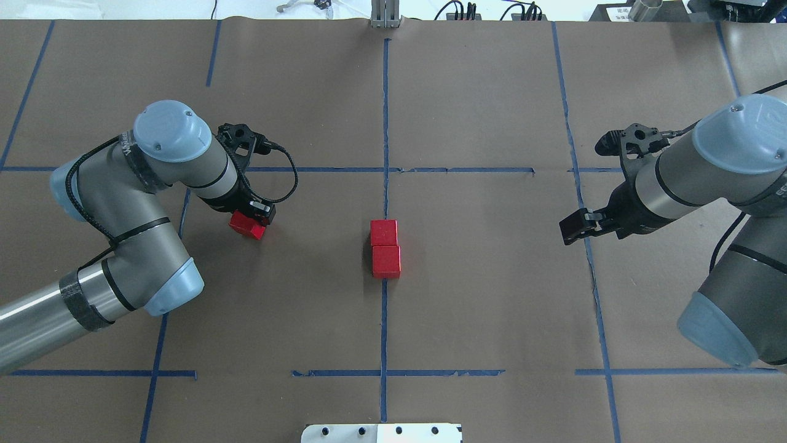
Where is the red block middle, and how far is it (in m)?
(383, 231), 0.794 m
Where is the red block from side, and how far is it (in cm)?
(386, 259), 77.9 cm
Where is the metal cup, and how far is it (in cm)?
(641, 10), 107.8 cm
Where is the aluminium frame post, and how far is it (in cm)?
(385, 13), 99.2 cm
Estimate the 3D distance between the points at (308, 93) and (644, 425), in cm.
91.8
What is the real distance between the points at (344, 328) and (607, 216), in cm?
47.5
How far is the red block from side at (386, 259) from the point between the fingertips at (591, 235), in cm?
34.5
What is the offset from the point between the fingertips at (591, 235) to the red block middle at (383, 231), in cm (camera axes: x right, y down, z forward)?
-33.7, -0.4, 10.3
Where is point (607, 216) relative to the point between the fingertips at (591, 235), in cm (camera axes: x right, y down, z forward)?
-2.6, -3.0, -10.8
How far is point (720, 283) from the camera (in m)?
0.443
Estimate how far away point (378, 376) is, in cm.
75.6
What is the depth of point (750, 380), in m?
0.760
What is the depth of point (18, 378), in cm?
74.2
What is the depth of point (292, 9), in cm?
119.3
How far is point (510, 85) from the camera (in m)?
0.976
